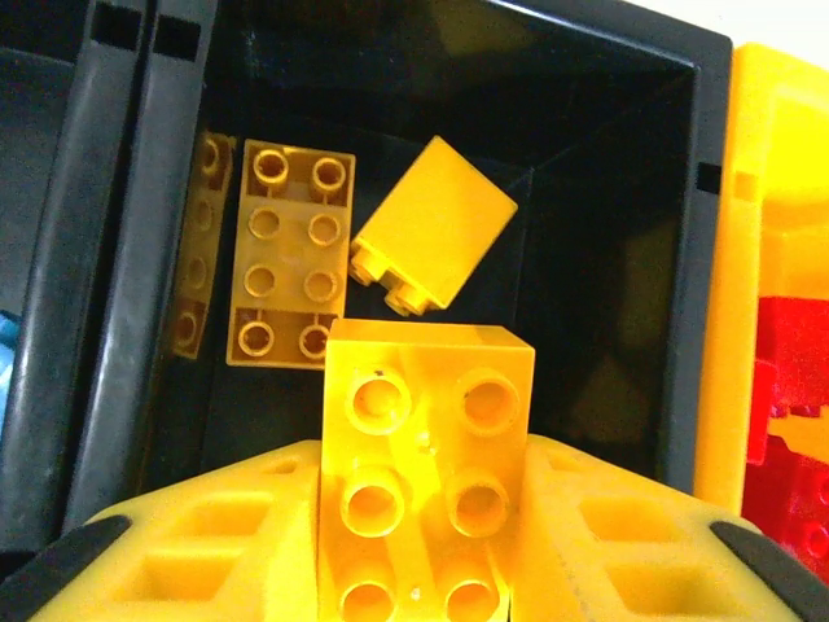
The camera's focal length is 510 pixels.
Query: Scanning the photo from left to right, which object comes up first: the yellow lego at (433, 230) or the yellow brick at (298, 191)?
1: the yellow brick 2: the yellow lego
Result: 1
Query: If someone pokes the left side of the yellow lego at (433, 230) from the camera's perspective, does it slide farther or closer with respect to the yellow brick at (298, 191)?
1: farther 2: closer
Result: 1
